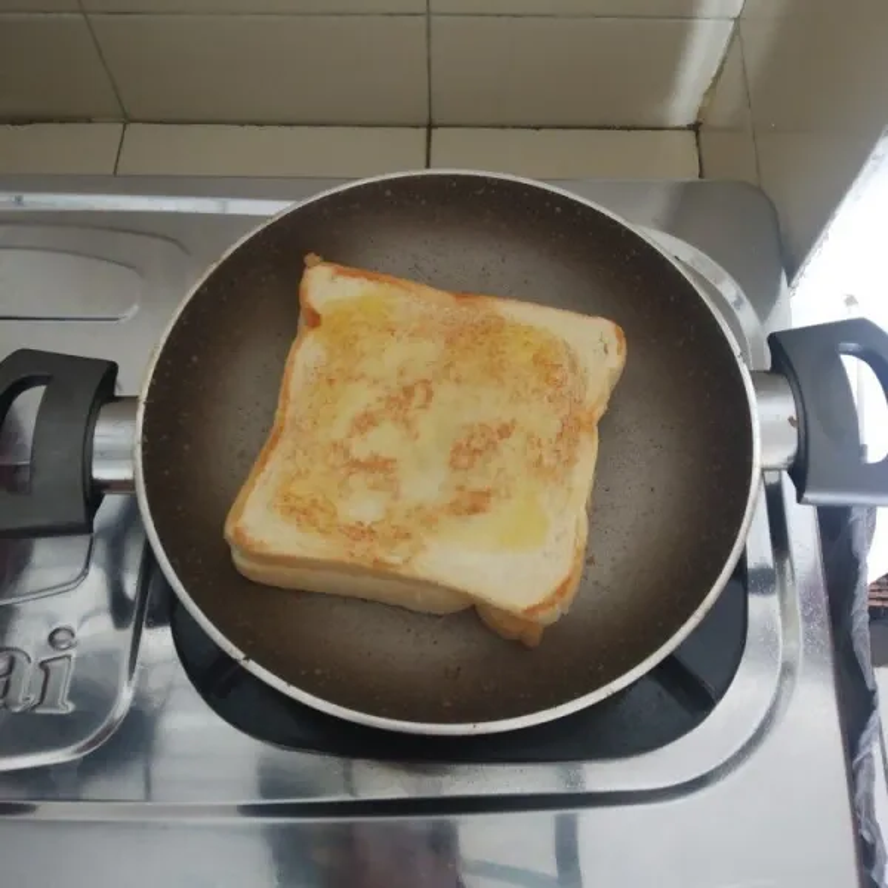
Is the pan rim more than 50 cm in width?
no
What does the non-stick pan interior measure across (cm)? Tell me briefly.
22.3 cm, roughly.
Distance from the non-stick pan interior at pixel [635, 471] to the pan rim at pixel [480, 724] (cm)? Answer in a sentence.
My estimate is 12.4 cm.
